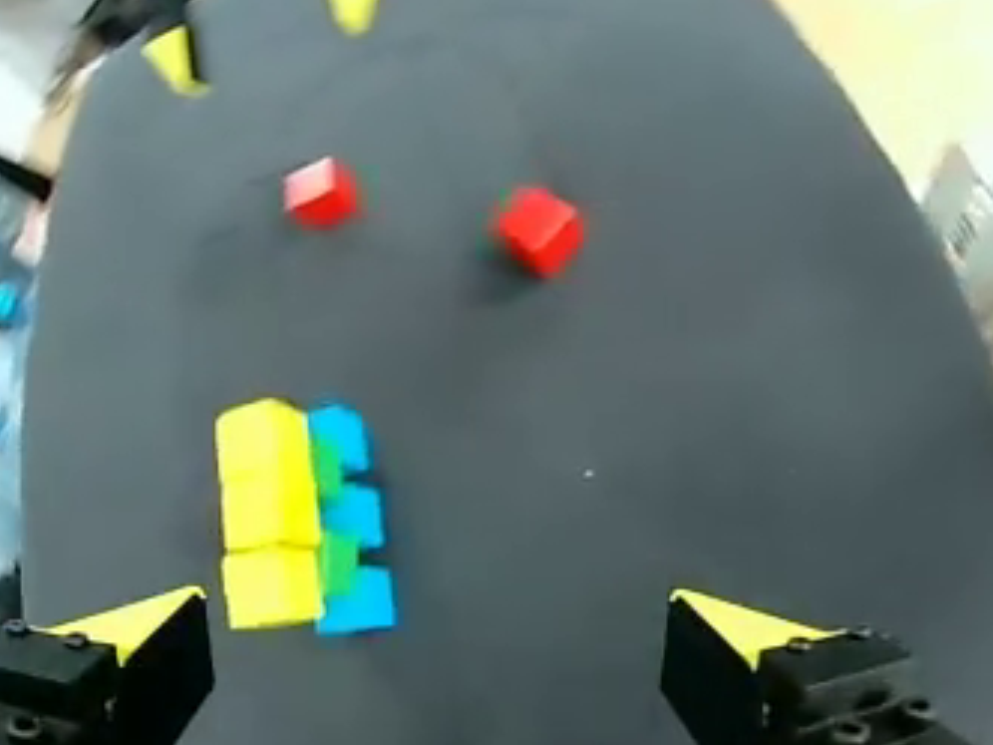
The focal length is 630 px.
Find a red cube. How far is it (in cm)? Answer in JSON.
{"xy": [539, 222], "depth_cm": 31.4}
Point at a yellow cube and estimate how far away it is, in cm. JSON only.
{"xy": [273, 587], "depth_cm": 24.1}
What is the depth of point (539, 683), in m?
0.271
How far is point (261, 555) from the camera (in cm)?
24.8
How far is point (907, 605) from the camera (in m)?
0.215
